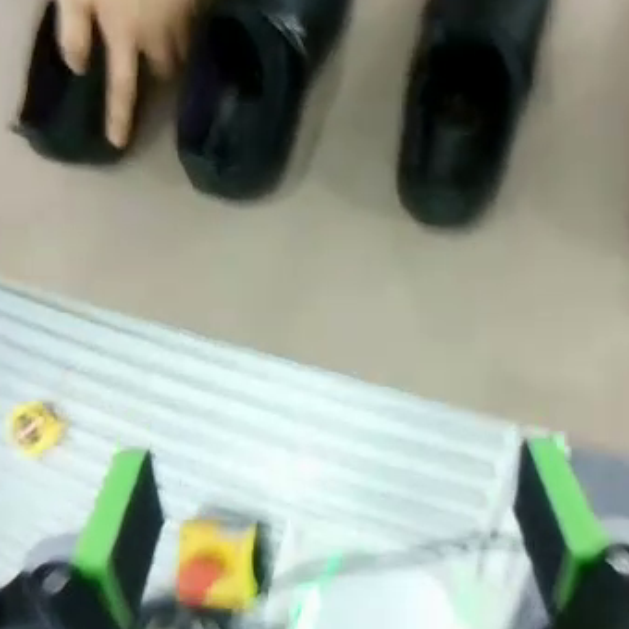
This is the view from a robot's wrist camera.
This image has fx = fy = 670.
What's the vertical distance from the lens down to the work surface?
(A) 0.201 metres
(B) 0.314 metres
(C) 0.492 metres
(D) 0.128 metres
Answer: C
